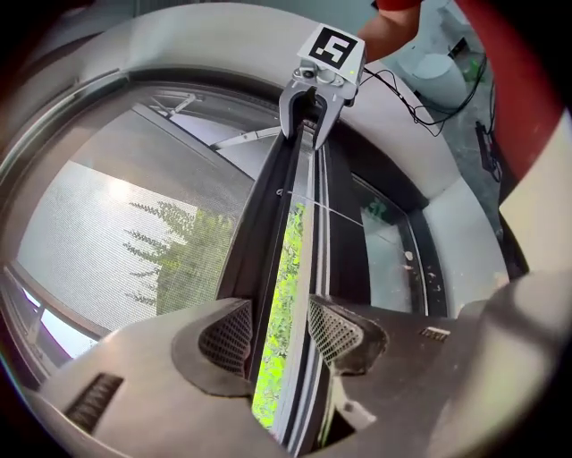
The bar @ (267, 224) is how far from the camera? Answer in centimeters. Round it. Around 13 cm
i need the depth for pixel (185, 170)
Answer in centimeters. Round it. Around 40 cm
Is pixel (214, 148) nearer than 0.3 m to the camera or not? No
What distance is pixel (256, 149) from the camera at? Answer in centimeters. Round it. Around 46 cm
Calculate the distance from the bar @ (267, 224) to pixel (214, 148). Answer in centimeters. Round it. Around 50 cm
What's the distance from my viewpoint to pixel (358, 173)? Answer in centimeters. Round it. Around 49 cm
